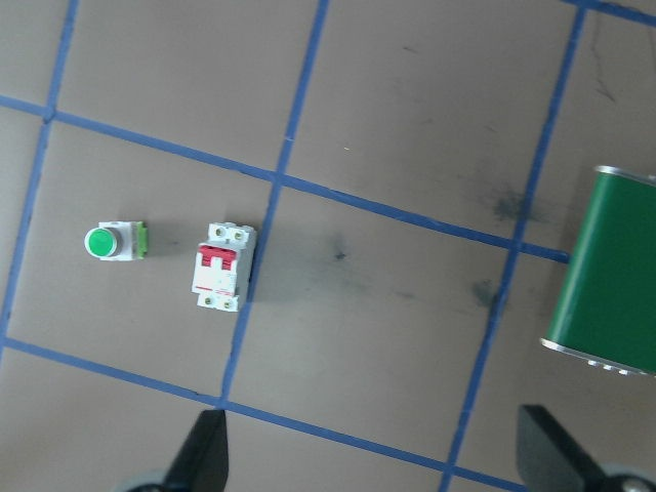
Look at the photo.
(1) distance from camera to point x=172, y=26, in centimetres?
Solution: 46 cm
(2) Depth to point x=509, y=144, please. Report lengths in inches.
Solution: 18 in
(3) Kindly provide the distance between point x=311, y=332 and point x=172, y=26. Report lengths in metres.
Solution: 0.33 m
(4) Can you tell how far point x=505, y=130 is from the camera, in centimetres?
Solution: 46 cm
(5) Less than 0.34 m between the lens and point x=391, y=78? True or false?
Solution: false
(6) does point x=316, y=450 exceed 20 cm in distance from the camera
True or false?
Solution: true
